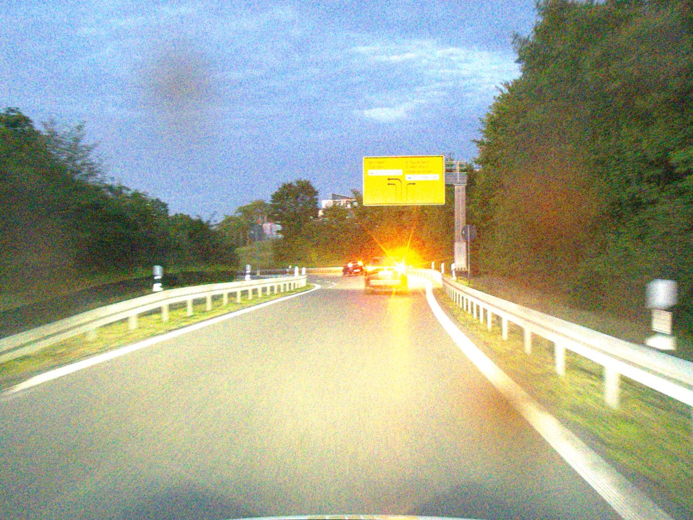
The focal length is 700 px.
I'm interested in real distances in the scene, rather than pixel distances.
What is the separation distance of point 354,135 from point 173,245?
78.4 feet

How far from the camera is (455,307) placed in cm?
2114

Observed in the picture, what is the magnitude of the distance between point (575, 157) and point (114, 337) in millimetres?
17791

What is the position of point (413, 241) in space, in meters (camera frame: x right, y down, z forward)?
(7.21, -1.92, 75.35)

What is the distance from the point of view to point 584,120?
21809 millimetres

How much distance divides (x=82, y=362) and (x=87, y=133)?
26.2 metres

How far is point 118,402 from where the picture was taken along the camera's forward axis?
7124 millimetres

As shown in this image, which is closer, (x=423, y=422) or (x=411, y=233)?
(x=423, y=422)

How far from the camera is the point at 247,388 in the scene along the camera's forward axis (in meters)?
8.01

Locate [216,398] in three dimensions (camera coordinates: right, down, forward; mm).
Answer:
(-1372, 1387, 7349)

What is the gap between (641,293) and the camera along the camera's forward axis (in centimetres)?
1941

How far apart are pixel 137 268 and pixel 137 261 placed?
1.22 ft

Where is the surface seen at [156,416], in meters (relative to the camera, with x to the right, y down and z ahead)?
(-1.78, 1.39, 6.49)

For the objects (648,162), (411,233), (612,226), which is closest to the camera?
(648,162)

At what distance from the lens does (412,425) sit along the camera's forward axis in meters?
6.33

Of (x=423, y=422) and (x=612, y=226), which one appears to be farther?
(x=612, y=226)

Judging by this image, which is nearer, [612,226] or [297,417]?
[297,417]

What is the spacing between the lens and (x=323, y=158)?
52.4m

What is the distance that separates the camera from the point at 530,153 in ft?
119

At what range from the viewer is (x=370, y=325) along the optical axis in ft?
51.6

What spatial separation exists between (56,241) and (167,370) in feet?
46.4

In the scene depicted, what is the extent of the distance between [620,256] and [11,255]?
703 inches

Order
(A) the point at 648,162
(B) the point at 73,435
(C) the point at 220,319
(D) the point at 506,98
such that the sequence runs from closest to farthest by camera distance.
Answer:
(B) the point at 73,435 < (C) the point at 220,319 < (A) the point at 648,162 < (D) the point at 506,98
